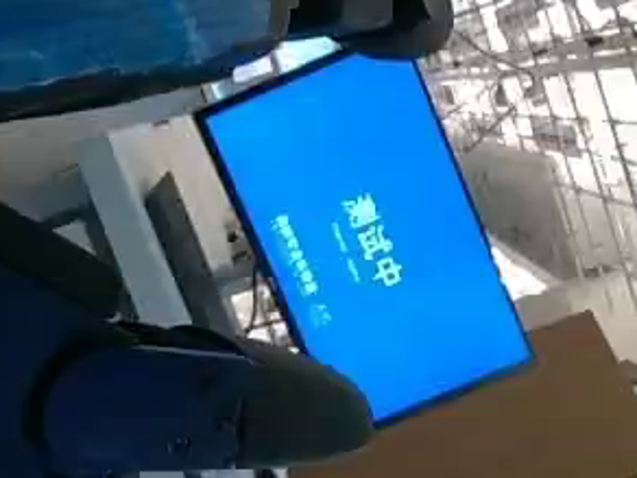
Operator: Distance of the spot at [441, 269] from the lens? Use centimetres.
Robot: 129.6 centimetres from the camera.
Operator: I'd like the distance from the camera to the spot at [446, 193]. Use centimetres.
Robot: The camera is 128.6 centimetres from the spot at [446, 193].
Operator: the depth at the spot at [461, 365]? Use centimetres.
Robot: Close to 132.1 centimetres.
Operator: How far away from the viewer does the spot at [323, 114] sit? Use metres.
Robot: Looks like 1.241 metres.
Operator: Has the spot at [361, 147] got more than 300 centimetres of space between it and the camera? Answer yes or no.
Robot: No.
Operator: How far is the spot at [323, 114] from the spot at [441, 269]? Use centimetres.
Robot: I'd say 29.2 centimetres.
